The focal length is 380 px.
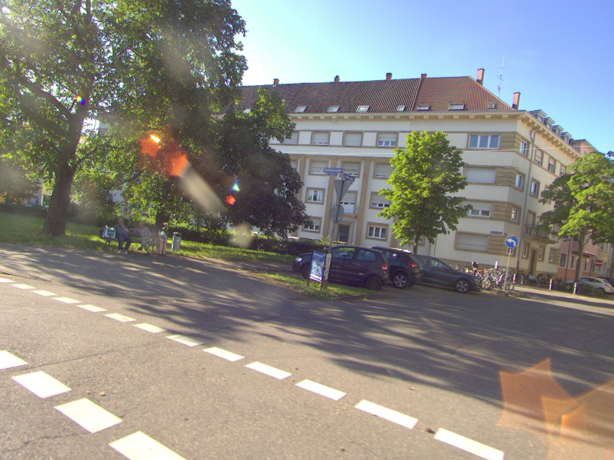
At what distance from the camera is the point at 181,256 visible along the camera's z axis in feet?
50.5

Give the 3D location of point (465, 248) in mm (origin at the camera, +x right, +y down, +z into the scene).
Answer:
(15063, 1783, 36991)

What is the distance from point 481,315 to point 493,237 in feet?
92.0

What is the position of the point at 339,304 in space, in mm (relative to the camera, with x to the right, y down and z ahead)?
(839, 1930, 10106)

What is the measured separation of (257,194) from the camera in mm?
17952

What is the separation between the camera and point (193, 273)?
1129 centimetres

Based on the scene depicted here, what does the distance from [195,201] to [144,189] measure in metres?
10.4

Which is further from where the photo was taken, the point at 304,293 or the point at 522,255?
the point at 522,255

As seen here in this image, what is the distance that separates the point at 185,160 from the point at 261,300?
37.0ft

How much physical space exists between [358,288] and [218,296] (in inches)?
227

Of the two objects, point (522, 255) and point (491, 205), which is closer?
point (491, 205)

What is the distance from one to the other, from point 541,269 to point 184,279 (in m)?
43.5

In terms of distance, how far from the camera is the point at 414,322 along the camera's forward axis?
8.62 m

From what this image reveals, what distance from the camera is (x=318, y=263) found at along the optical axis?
1198 cm

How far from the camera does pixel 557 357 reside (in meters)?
7.06

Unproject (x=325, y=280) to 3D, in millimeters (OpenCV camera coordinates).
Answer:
(611, 1595, 12440)

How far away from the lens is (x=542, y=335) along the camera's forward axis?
912 centimetres

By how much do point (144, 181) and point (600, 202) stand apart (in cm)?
3333

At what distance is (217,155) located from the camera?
19196 millimetres

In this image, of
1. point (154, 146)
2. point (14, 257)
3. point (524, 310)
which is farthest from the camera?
point (154, 146)

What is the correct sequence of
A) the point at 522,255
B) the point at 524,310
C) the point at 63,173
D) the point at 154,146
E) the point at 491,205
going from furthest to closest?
the point at 522,255 > the point at 491,205 > the point at 154,146 > the point at 63,173 > the point at 524,310

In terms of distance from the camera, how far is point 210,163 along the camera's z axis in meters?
18.1

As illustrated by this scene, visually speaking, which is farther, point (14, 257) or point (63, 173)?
point (63, 173)
